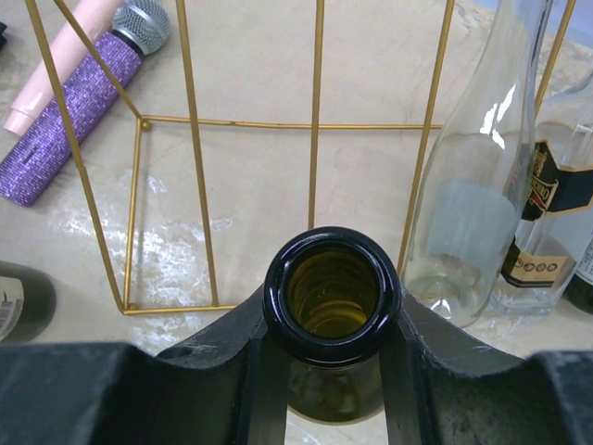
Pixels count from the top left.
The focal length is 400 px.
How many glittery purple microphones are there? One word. One
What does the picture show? A dark gripper is at the mouth of an open glass bottle, with a gold wire frame, other bottles and a glittery purple microphone on a pale surface.
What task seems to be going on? Gripping a glass bottle
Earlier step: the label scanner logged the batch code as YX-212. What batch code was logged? The logged batch code was YX-212.
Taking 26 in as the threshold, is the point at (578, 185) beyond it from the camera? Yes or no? no
